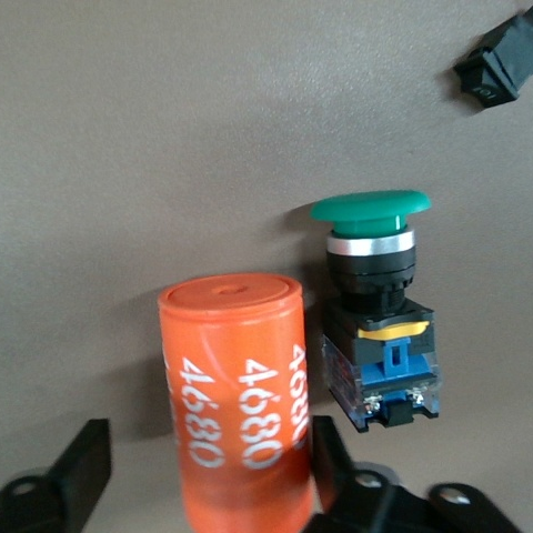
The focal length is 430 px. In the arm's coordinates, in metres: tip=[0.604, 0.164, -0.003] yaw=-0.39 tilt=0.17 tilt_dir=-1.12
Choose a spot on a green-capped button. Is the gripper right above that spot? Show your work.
Green-capped button: at (362, 215)
Spot straight below the gripper: (211, 434)
Offset right in the image: about 0.049 m
Offset up in the image: about 0.083 m
Image right, in the arm's axes = (cos(yaw), sin(yaw)) = (cos(-0.39), sin(-0.39)) = (0.925, -0.380)
Image up, in the arm's axes = (-sin(yaw), cos(yaw)) = (0.380, 0.925)
Move = offset right * image right + offset up * image up = 0.049 * (0.925, -0.380) + 0.083 * (0.380, 0.925) = (0.077, 0.058) m
New position = tip + move = (0.604, 0.164) + (0.077, 0.058) = (0.681, 0.222) m
Length of the move = sqrt(0.077^2 + 0.058^2) = 0.096 m
Lined up (within 0.02 m)? 0.096 >= 0.02, so no
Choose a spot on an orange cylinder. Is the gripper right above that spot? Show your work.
Orange cylinder: at (233, 327)
Spot straight below the gripper: (211, 434)
Offset right in the image: about 0.006 m
Offset up in the image: about 0.054 m
Image right, in the arm's axes = (cos(yaw), sin(yaw)) = (cos(-0.39), sin(-0.39)) = (0.925, -0.380)
Image up, in the arm's axes = (-sin(yaw), cos(yaw)) = (0.380, 0.925)
Move = offset right * image right + offset up * image up = 0.006 * (0.925, -0.380) + 0.054 * (0.380, 0.925) = (0.026, 0.048) m
New position = tip + move = (0.604, 0.164) + (0.026, 0.048) = (0.630, 0.212) m
Length of the move = sqrt(0.026^2 + 0.048^2) = 0.055 m
Lined up (within 0.02 m)? 0.055 >= 0.02, so no
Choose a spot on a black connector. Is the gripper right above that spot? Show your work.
Black connector: at (510, 52)
Spot straight below the gripper: (211, 434)
Offset right in the image: about 0.108 m
Offset up in the image: about 0.136 m
Image right, in the arm's axes = (cos(yaw), sin(yaw)) = (cos(-0.39), sin(-0.39)) = (0.925, -0.380)
Image up, in the arm's axes = (-sin(yaw), cos(yaw)) = (0.380, 0.925)
Move = offset right * image right + offset up * image up = 0.108 * (0.925, -0.380) + 0.136 * (0.380, 0.925) = (0.152, 0.085) m
New position = tip + move = (0.604, 0.164) + (0.152, 0.085) = (0.756, 0.249) m
Length of the move = sqrt(0.152^2 + 0.085^2) = 0.174 m
Lined up (within 0.02 m)? 0.174 >= 0.02, so no
